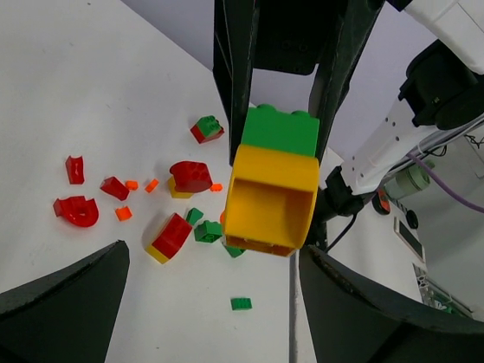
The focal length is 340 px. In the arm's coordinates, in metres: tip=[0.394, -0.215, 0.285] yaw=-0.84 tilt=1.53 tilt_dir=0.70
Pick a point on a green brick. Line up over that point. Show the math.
Green brick: at (270, 129)
Going straight down, the gripper lands at: (212, 250)
Gap right in the image ~ 0.000 m
Gap up in the image ~ 0.039 m
Image right, in the arm's axes = (cos(yaw), sin(yaw)) = (cos(-0.84), sin(-0.84)) = (0.667, -0.745)
Image up, in the arm's axes = (-sin(yaw), cos(yaw)) = (0.745, 0.667)
Move = gap right * image right + gap up * image up = 0.000 * (0.667, -0.745) + 0.039 * (0.745, 0.667) = (0.029, 0.026) m
Goal = tip + move = (0.394, -0.215) + (0.029, 0.026) = (0.423, -0.189) m
Distance to move = sqrt(0.029**2 + 0.026**2) = 0.039 m
Lined up already (within 0.02 m)? 0.039 >= 0.02, so no
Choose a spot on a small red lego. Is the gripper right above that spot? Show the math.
Small red lego: at (80, 211)
Going straight down, the gripper lands at: (212, 250)
Gap right in the image ~ -0.023 m
Gap up in the image ~ 0.162 m
Image right, in the arm's axes = (cos(yaw), sin(yaw)) = (cos(-0.84), sin(-0.84)) = (0.667, -0.745)
Image up, in the arm's axes = (-sin(yaw), cos(yaw)) = (0.745, 0.667)
Move = gap right * image right + gap up * image up = -0.023 * (0.667, -0.745) + 0.162 * (0.745, 0.667) = (0.105, 0.125) m
Goal = tip + move = (0.394, -0.215) + (0.105, 0.125) = (0.499, -0.090) m
Distance to move = sqrt(0.105**2 + 0.125**2) = 0.163 m
Lined up (within 0.02 m)? 0.163 >= 0.02, so no
